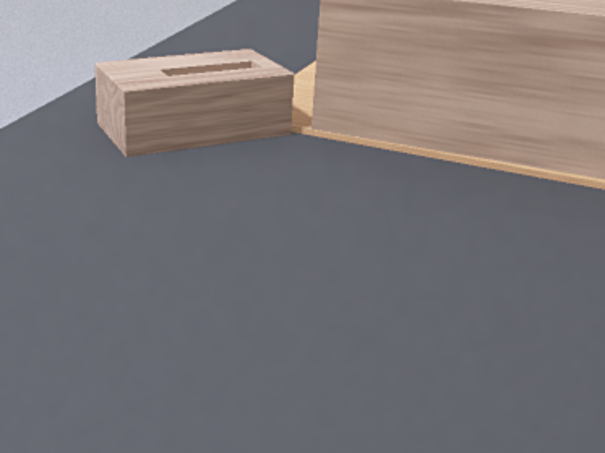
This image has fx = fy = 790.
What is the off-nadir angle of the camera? 63°
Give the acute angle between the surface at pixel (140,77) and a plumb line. 90°
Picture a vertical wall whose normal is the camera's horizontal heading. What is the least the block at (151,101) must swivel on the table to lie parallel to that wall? 29°
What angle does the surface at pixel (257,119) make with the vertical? 0°
